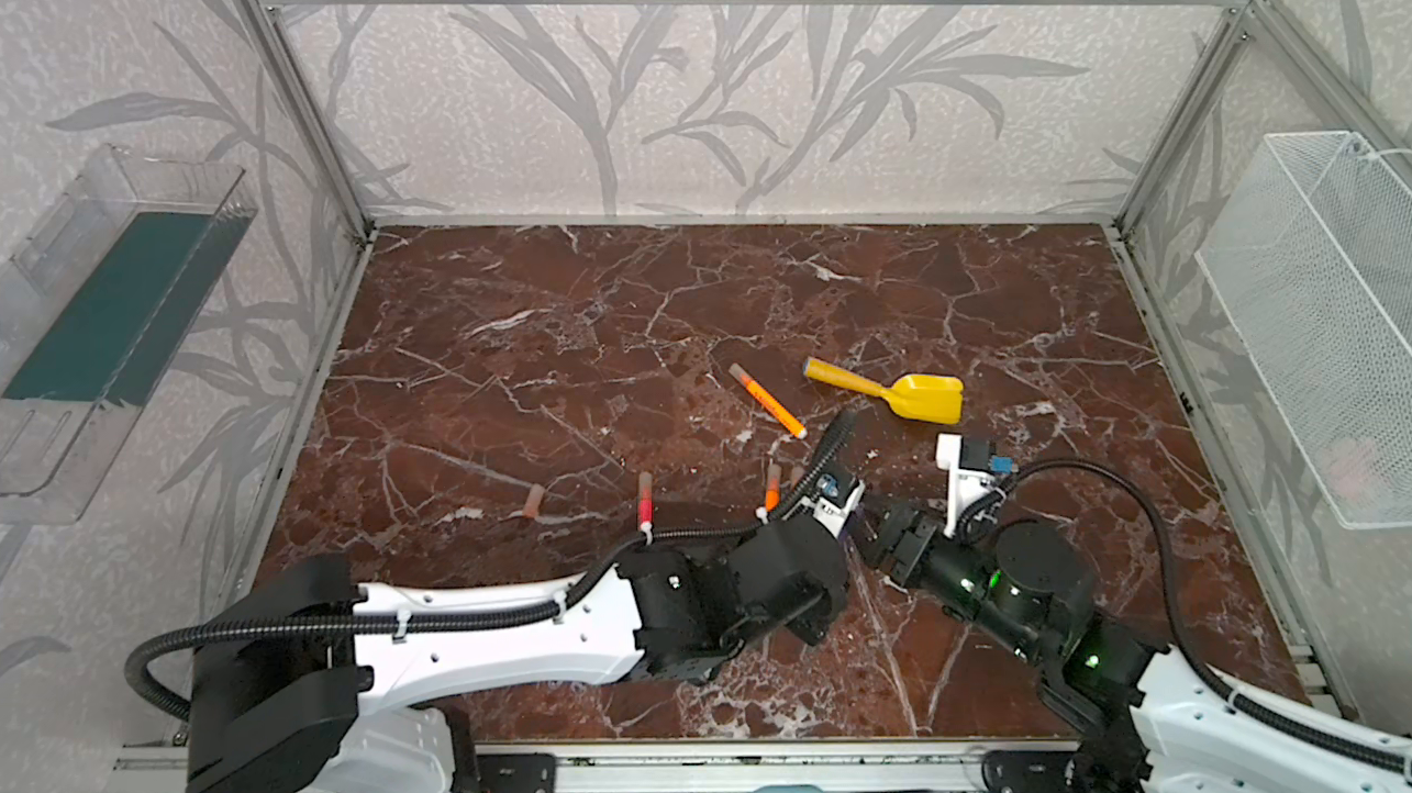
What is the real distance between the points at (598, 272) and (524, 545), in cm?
41.5
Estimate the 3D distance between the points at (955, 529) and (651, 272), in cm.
61.3
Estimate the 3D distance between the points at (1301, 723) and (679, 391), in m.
0.69
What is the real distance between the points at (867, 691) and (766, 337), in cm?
45.3
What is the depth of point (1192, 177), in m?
1.14
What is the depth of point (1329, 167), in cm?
84.1
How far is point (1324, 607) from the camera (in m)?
0.90
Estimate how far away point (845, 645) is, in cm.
84.5
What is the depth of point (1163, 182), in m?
1.18
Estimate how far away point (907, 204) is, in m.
1.27
